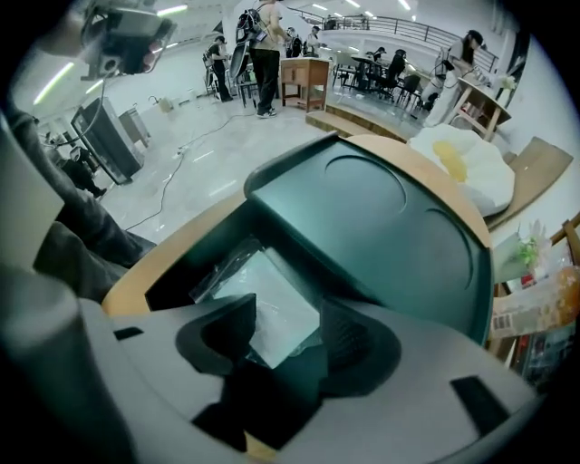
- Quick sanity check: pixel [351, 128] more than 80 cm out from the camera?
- Yes
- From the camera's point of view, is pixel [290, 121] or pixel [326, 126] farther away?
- Pixel [290, 121]
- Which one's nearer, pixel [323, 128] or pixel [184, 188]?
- Pixel [184, 188]
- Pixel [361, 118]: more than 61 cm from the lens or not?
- Yes
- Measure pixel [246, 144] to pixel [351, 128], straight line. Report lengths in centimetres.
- 107.1 cm
